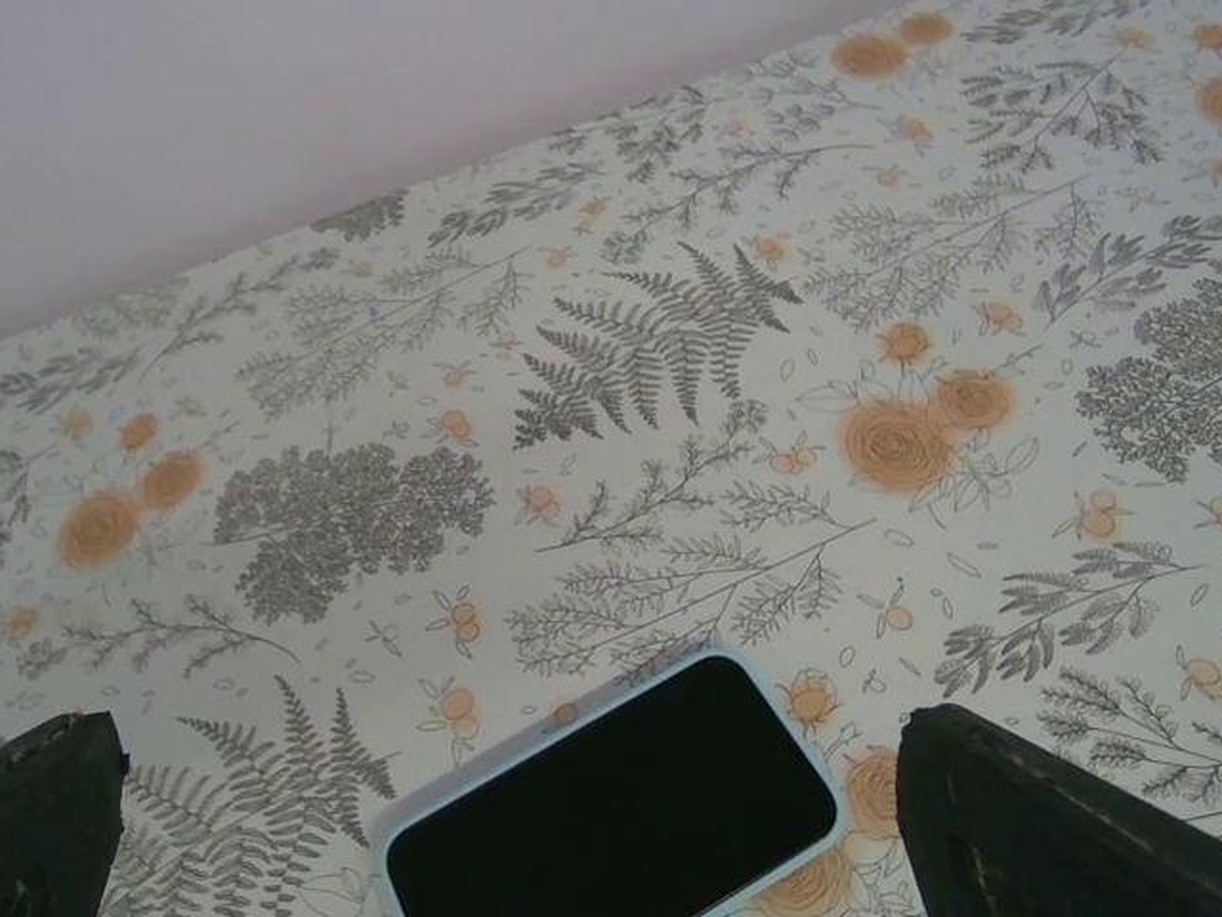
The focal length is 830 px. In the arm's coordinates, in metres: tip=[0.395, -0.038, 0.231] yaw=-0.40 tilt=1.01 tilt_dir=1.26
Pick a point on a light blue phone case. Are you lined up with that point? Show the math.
Light blue phone case: at (552, 749)
Where the gripper would land if it went straight down: (602, 904)
Gap right in the image ~ -0.013 m
Gap up in the image ~ 0.049 m
Image right, in the arm's axes = (cos(yaw), sin(yaw)) = (cos(-0.40), sin(-0.40)) = (0.921, -0.389)
Image up, in the arm's axes = (-sin(yaw), cos(yaw)) = (0.389, 0.921)
Move = gap right * image right + gap up * image up = -0.013 * (0.921, -0.389) + 0.049 * (0.389, 0.921) = (0.007, 0.050) m
Target = tip + move = (0.395, -0.038) + (0.007, 0.050) = (0.402, 0.012) m
Length of the move = sqrt(0.007**2 + 0.050**2) = 0.050 m
Lined up (within 0.02 m)? 0.050 >= 0.02, so no
